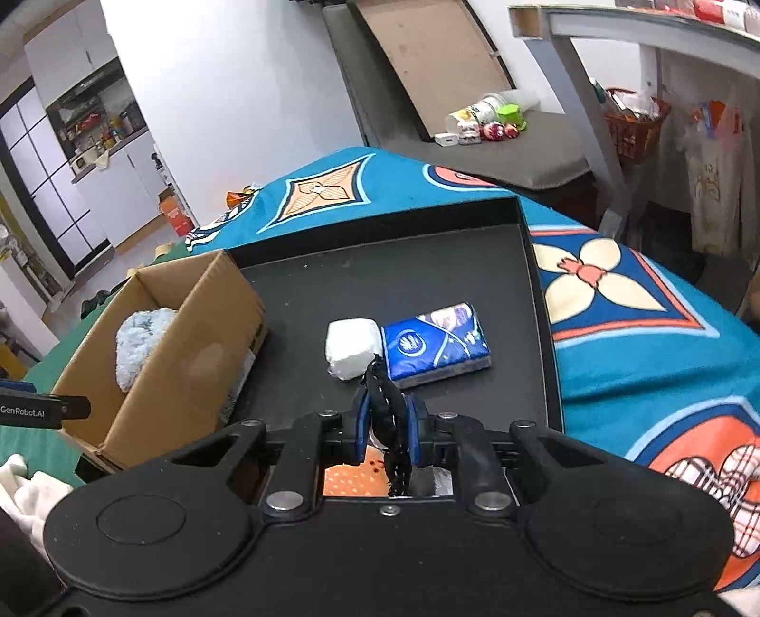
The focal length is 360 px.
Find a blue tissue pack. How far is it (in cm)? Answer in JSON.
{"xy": [435, 344], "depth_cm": 24.2}
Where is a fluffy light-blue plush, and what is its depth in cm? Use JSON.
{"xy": [140, 340], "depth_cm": 26.2}
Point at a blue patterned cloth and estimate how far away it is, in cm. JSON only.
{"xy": [632, 304], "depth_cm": 24.0}
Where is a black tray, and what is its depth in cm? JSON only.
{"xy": [390, 275], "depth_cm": 34.0}
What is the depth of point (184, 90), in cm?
107.5
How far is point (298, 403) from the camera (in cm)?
26.6
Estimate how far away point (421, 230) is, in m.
0.366
